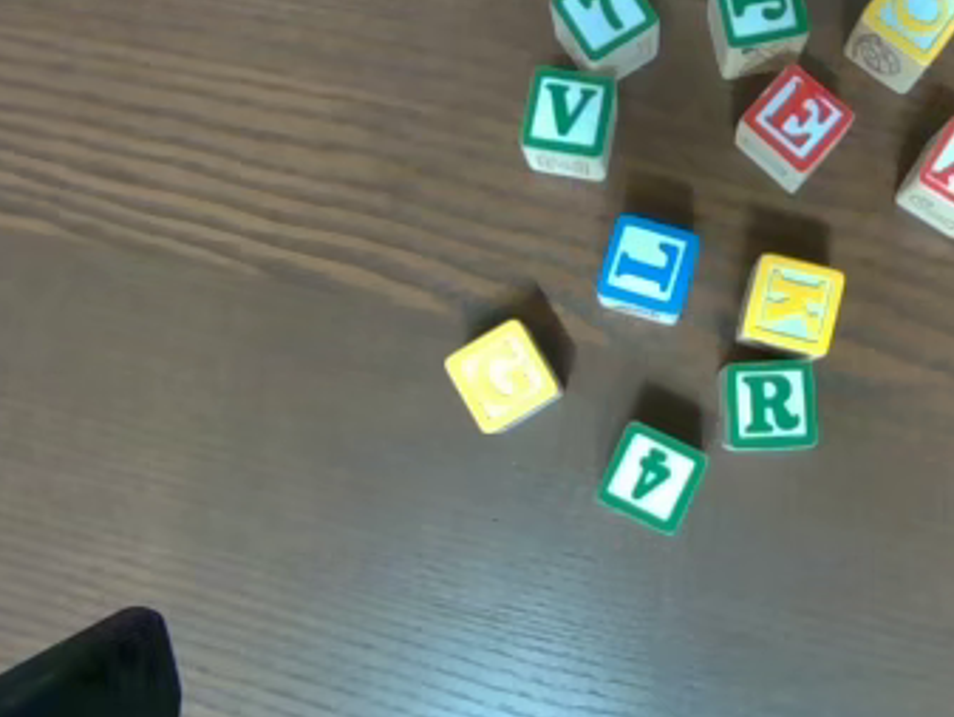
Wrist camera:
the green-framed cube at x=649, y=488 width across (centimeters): 3.1
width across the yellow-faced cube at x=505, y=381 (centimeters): 3.0
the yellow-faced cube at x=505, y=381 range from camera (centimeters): 31.9
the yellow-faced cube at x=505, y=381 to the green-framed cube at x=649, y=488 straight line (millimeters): 62
